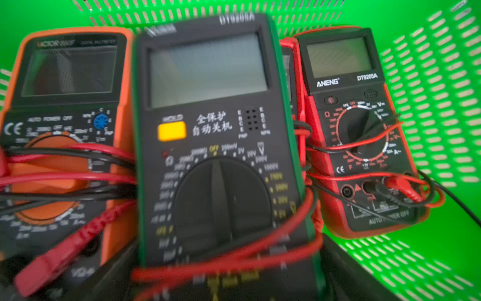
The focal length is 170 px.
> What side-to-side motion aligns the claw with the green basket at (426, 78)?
Right by 7.8 in.
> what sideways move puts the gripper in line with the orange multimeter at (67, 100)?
Left by 4.2 in.
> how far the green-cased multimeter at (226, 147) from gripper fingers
2.0 in.
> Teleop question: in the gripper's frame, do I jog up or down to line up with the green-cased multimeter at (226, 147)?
Up.
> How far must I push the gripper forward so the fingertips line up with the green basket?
4.7 in.
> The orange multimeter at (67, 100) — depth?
4.2 in.
